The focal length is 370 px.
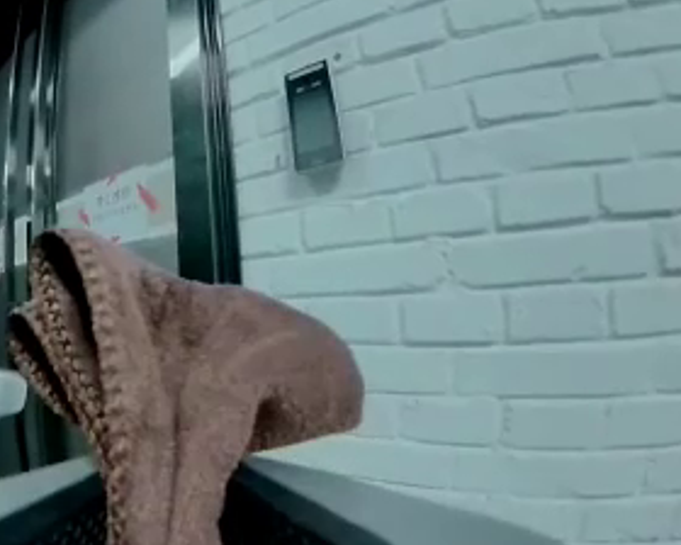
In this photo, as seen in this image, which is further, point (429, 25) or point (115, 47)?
point (115, 47)

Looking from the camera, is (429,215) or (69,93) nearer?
(429,215)

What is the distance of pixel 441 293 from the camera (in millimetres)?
486

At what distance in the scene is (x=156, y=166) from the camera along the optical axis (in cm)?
87.2

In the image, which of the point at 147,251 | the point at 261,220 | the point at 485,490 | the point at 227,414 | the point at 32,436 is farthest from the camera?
the point at 32,436

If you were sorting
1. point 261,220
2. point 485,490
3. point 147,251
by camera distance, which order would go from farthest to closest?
point 147,251
point 261,220
point 485,490

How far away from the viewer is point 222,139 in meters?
0.560

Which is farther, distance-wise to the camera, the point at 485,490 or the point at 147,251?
the point at 147,251

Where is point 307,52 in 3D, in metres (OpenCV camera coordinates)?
(-0.030, -0.340, 0.535)

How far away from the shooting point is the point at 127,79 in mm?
919

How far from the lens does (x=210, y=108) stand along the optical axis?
0.550 m

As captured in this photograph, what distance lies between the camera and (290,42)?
0.542 m

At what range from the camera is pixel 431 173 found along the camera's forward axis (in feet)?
1.604

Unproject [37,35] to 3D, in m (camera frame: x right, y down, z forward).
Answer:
(-1.163, -1.047, 1.009)

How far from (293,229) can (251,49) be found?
324mm

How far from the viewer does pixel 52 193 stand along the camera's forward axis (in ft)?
3.437

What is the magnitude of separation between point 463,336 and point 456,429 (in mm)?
116

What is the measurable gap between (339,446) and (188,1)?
0.802 m

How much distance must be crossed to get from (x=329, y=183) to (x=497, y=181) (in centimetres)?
21.5

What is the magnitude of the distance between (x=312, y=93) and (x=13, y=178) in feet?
4.531

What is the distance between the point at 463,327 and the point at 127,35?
4.054 ft

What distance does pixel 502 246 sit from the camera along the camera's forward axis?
1.528 feet

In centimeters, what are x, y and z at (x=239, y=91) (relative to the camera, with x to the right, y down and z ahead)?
(-15.1, -30.8, 57.0)
